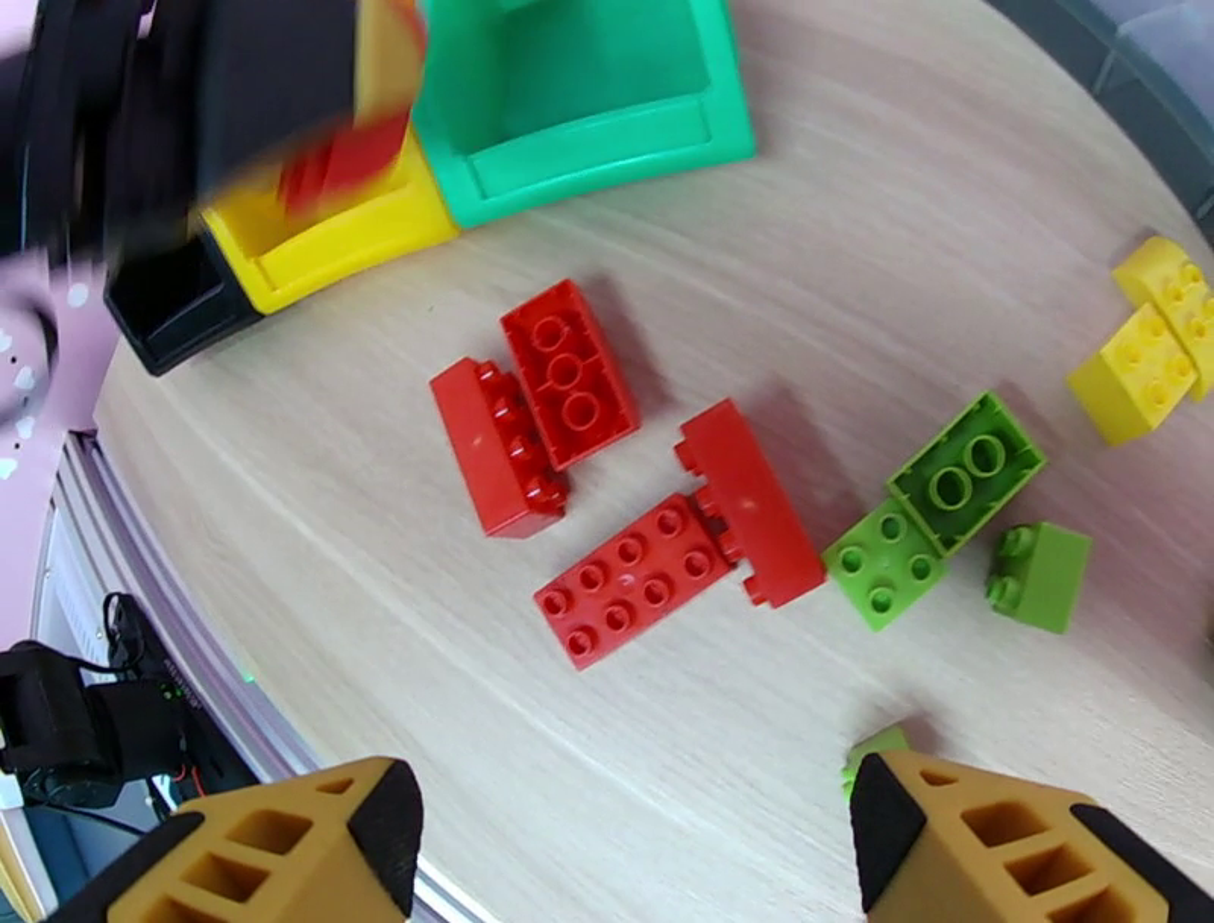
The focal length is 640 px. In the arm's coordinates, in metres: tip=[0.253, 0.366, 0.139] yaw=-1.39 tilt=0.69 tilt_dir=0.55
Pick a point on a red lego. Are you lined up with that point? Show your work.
Red lego: pixel (744, 495)
Where the gripper would land if lowered straight down: (741, 673)
Error right in the picture ≈ 0.005 m
Error up in the picture ≈ 0.059 m
Picture right, in the arm's axes = (cos(yaw), sin(yaw)) = (cos(-1.39), sin(-1.39)) = (0.180, -0.984)
Picture up, in the arm's axes = (-sin(yaw), cos(yaw)) = (0.984, 0.180)
Move = error right × picture right + error up × picture up = 0.005 × (0.180, -0.984) + 0.059 × (0.984, 0.180) = (0.059, 0.006) m
Goal = tip + move = (0.253, 0.366) + (0.059, 0.006) = (0.312, 0.372) m
Distance to move = √(0.059² + 0.006²) = 0.059 m
Lined up (within 0.02 m)? 0.059 ≥ 0.02, so no
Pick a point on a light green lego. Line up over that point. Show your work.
Light green lego: pixel (1034, 582)
Where the gripper would land if lowered straight down: (741, 673)
Error right in the picture ≈ 0.097 m
Error up in the picture ≈ 0.028 m
Picture right, in the arm's axes = (cos(yaw), sin(yaw)) = (cos(-1.39), sin(-1.39)) = (0.180, -0.984)
Picture up, in the arm's axes = (-sin(yaw), cos(yaw)) = (0.984, 0.180)
Move = error right × picture right + error up × picture up = 0.097 × (0.180, -0.984) + 0.028 × (0.984, 0.180) = (0.045, -0.090) m
Goal = tip + move = (0.253, 0.366) + (0.045, -0.090) = (0.298, 0.276) m
Distance to move = √(0.045² + (-0.090)²) = 0.101 m
Lined up to begin with (within 0.02 m)? 0.101 ≥ 0.02, so no
